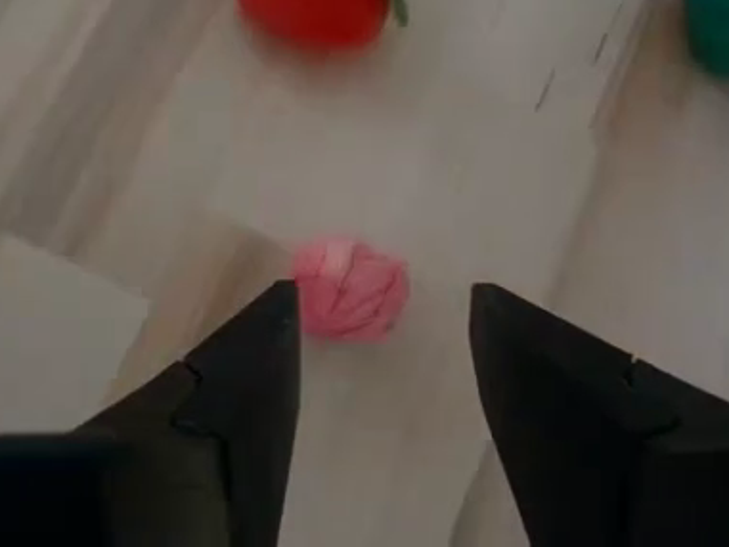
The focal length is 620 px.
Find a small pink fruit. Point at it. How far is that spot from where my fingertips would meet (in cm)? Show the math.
Where the fingertips would meet: pixel (387, 316), depth ≈ 11.0 cm
Small pink fruit: pixel (349, 289), depth ≈ 14.3 cm
Forward = object depth - fingertip depth = 14.3 - 11.0 = 3.3 cm
Right of the fingertips ≈ -0.6 cm
Down from the fingertips ≈ 0.0 cm
Straight-line distance = √(forward² + right² + down²) = √(3.3² + (-0.6)² + 0.0²) = 3.4 cm
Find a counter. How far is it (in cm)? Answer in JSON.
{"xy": [0, 87], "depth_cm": 15.8}
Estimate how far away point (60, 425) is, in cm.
14.6
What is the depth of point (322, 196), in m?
0.164
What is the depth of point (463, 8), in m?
0.180
